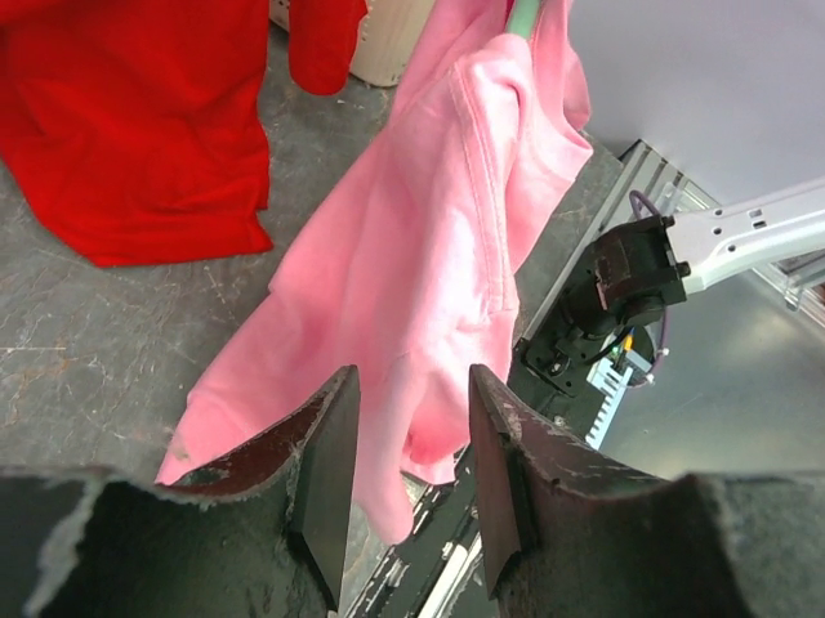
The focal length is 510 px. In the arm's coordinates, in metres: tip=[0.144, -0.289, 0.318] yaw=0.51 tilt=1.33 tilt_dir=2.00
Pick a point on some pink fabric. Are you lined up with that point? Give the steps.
Pink fabric: pixel (436, 231)
Where the gripper would land if lowered straight down: (305, 483)
Offset right in the image ≈ 0.017 m
Offset up in the image ≈ 0.069 m
Image right, in the arm's axes = (cos(yaw), sin(yaw)) = (cos(0.51), sin(0.51)) = (0.873, 0.488)
Image up, in the arm's axes = (-sin(yaw), cos(yaw)) = (-0.488, 0.873)
Move = offset right × image right + offset up × image up = 0.017 × (0.873, 0.488) + 0.069 × (-0.488, 0.873) = (-0.019, 0.069) m
New position = tip + move = (0.144, -0.289) + (-0.019, 0.069) = (0.125, -0.220) m
Distance to move = √((-0.019)² + 0.069²) = 0.072 m
Lined up (within 0.02 m)? 0.072 ≥ 0.02, so no
